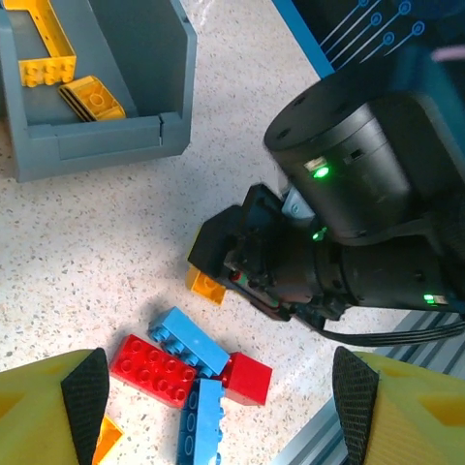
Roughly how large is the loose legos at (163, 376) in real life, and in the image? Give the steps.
Physical size ≈ 6.6 cm
Opposite edges: (117, 352), (190, 390)
Size in the image = √((190 - 117)² + (390 - 352)²) = 82 px
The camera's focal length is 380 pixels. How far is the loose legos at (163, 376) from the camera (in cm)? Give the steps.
Depth = focal length · physical size / size in the image = 380 · 6.6 / 82 = 30.6 cm
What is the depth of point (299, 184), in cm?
16.0
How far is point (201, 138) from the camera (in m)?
0.43
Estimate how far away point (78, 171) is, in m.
0.31
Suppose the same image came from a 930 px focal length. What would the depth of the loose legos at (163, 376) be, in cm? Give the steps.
Depth = focal length · physical size / size in the image = 930 · 6.6 / 82 = 74.9 cm
